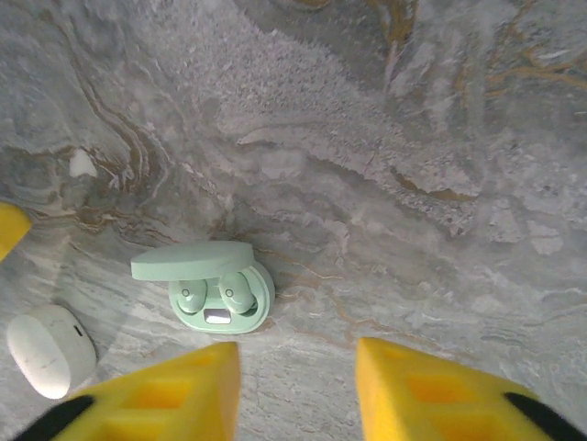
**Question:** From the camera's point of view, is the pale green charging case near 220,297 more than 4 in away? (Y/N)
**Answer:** Y

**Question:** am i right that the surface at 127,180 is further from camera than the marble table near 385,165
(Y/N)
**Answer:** Y

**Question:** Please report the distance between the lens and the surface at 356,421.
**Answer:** 193 mm

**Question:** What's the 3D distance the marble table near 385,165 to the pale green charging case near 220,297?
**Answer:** 106 mm

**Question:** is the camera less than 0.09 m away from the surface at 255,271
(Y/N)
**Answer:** N

